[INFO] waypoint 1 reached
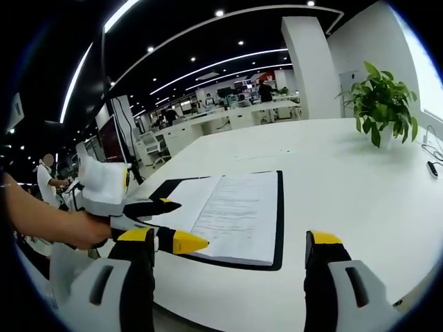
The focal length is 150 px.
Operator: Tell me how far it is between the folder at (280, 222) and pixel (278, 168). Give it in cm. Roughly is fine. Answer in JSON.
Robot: {"answer_cm": 22}
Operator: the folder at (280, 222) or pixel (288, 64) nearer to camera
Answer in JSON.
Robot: {"answer": "folder at (280, 222)"}
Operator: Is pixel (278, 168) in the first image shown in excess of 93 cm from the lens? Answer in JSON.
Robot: {"answer": false}
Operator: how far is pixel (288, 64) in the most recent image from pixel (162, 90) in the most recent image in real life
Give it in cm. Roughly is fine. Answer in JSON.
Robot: {"answer_cm": 559}
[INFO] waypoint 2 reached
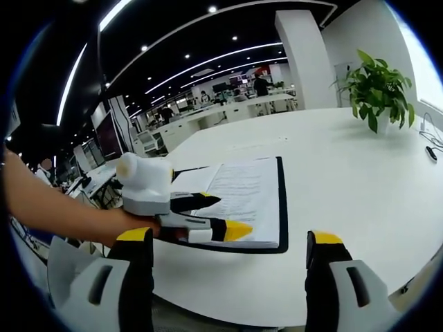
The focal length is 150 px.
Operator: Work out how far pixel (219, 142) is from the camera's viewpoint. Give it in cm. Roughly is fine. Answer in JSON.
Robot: {"answer_cm": 75}
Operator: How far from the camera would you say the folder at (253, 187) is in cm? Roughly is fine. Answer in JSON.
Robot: {"answer_cm": 34}
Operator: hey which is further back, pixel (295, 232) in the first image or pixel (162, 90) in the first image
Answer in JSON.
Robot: {"answer": "pixel (162, 90) in the first image"}
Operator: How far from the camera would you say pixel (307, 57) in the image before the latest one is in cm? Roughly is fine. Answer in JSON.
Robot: {"answer_cm": 171}
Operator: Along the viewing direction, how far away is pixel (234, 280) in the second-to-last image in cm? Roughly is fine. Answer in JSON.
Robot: {"answer_cm": 19}
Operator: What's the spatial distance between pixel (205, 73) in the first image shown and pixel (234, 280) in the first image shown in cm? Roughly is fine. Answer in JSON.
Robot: {"answer_cm": 663}
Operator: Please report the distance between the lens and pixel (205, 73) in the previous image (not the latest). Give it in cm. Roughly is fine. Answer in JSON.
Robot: {"answer_cm": 519}
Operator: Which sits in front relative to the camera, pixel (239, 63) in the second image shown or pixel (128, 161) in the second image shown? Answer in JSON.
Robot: {"answer": "pixel (128, 161) in the second image shown"}
